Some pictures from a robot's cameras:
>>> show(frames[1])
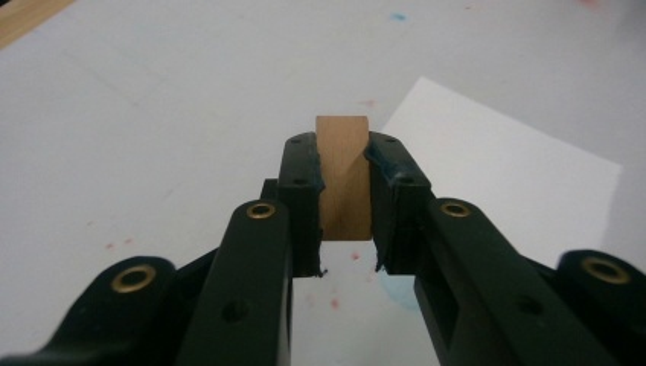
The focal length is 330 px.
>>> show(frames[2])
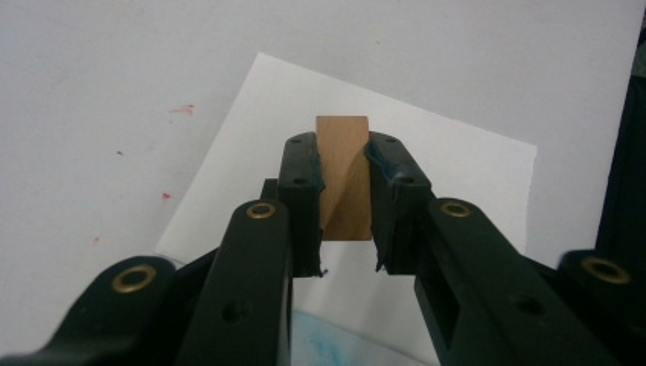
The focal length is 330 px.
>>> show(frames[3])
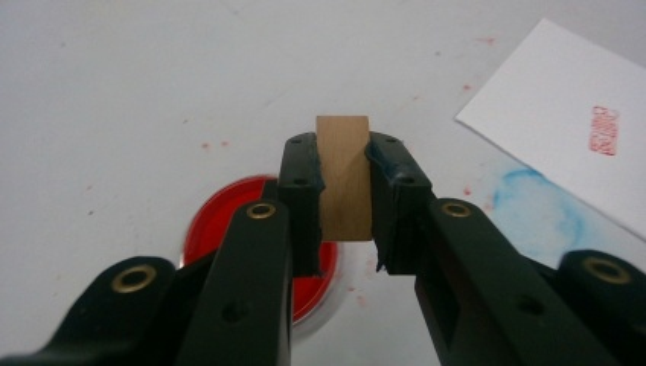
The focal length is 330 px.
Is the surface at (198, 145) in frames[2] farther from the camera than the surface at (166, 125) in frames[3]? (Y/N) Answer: N
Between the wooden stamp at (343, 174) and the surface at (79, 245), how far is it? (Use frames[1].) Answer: 7.8 inches
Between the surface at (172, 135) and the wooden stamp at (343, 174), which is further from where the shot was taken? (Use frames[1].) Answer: the surface at (172, 135)
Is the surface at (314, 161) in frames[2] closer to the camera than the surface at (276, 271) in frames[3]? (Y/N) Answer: N
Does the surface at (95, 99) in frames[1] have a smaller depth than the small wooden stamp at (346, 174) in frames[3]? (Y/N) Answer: N
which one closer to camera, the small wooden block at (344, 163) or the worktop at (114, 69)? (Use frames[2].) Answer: the small wooden block
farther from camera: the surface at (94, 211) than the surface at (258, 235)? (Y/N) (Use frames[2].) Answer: Y
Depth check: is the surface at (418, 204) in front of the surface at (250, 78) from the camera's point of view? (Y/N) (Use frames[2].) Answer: Y
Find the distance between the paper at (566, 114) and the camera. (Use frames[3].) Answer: 7.8 inches
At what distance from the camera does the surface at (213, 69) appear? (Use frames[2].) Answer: 6.6 inches
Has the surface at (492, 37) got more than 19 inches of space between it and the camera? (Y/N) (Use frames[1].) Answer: N
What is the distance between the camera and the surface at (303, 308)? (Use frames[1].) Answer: 7.4 inches
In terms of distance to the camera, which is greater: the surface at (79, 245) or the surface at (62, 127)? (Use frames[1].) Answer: the surface at (62, 127)
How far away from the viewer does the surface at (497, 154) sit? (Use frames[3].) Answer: 7.5 inches
